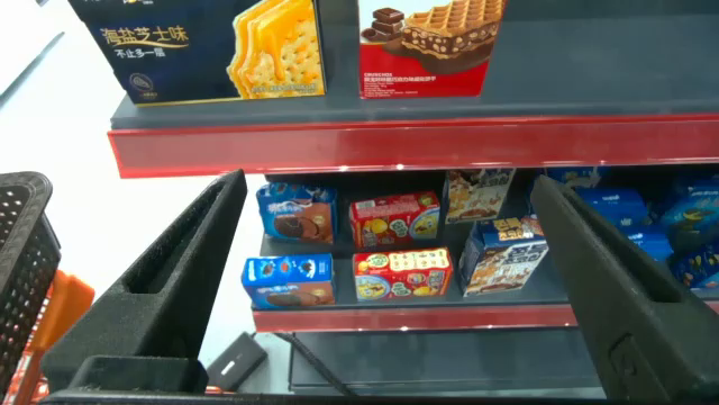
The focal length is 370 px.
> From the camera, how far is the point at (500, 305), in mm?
That's 582 millimeters.
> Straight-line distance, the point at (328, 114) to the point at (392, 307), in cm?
They're about 38.6 centimeters apart.
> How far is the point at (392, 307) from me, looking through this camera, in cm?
The point at (392, 307) sits about 58.2 centimeters away.
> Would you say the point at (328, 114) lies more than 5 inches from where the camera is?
yes
